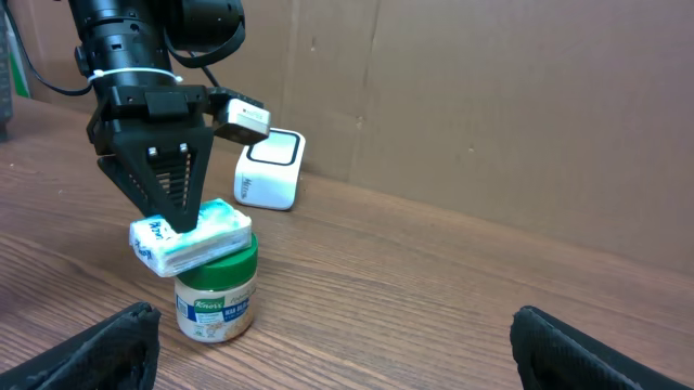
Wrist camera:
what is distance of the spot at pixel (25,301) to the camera 12.0 inches
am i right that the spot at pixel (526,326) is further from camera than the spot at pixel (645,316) no
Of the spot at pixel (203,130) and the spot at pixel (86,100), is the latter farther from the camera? yes
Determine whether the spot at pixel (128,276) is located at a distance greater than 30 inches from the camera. no
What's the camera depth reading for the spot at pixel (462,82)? 21.5 inches
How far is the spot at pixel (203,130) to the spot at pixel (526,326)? 9.5 inches
